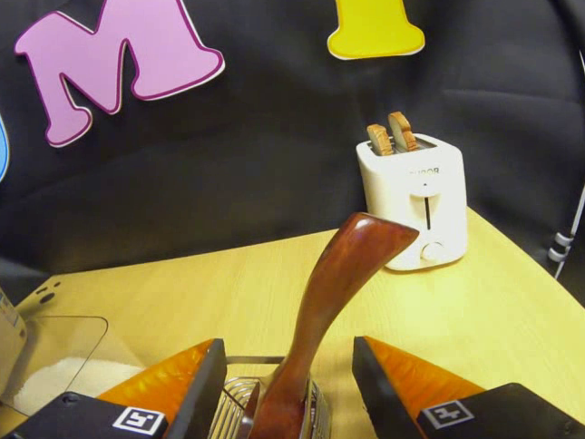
Measured from the camera, the farther of the surface at <283, 53> and the surface at <404, 375> is the surface at <283, 53>.
A string stretched from the surface at <404, 375> to the surface at <453, 277> would measure ten inches.
Measured from the camera, the closer of the surface at <453, 277> and the surface at <213, 267> is the surface at <453, 277>.
The 3D distance between the surface at <513, 187> and the surface at <283, 53> comes to eighteen inches.
Along the camera's viewing axis, the surface at <98, 196> is eighteen inches out.
